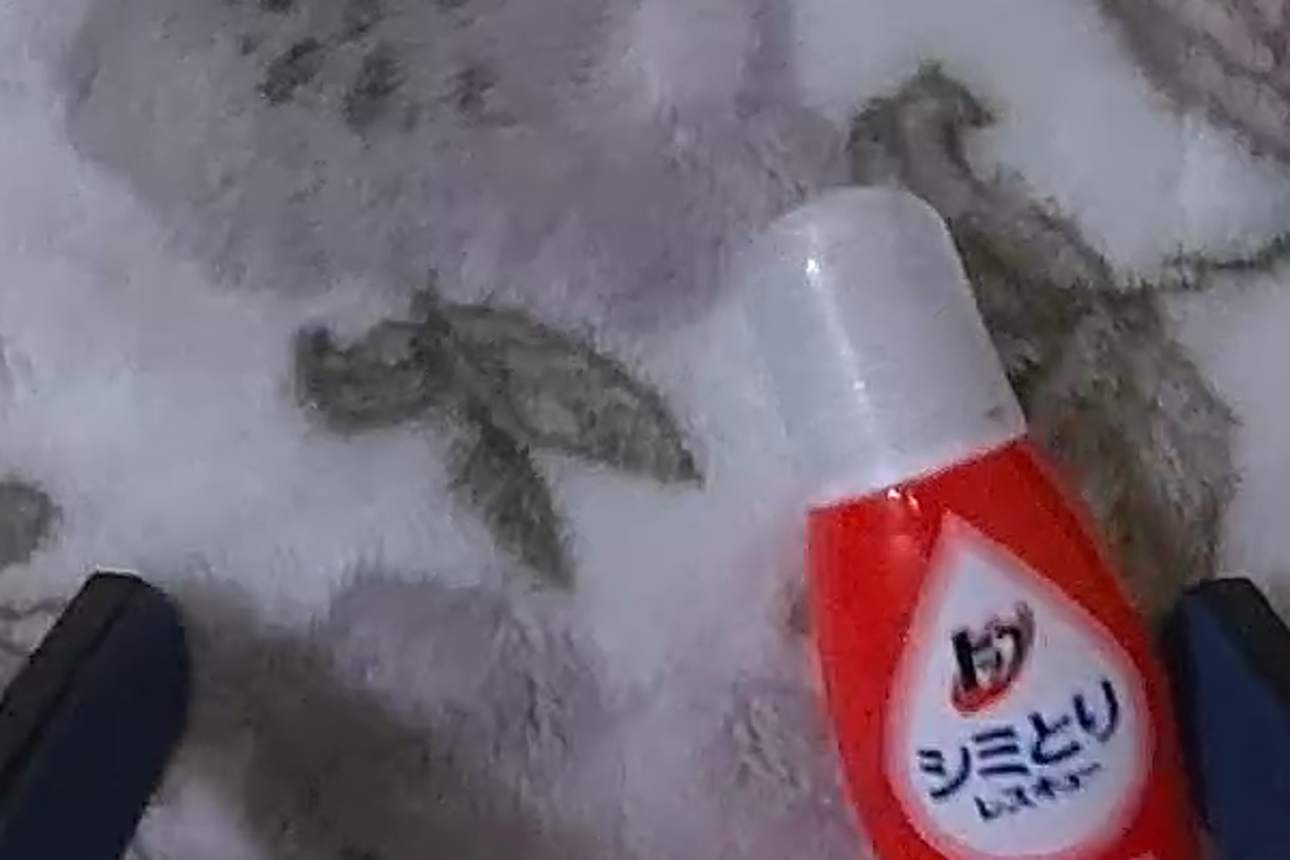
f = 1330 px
For a person standing where the camera is and facing the same way, which hand, right or left, is farther from the white cap at (863, 312)? Answer in JSON.
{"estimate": "left"}

Which direction, left or right, would you tug the white cap at (863, 312) to get it nearer the middle of the image? Answer in JSON.
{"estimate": "left"}

